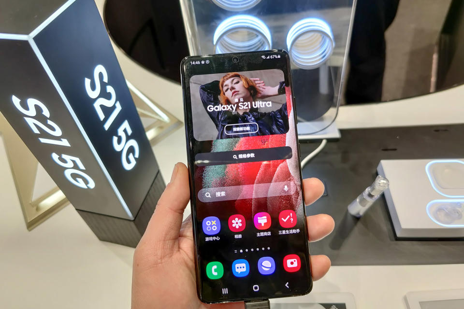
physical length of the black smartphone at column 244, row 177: 0.172 meters
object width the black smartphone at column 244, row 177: 0.077 meters
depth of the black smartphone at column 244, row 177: 0.299 meters
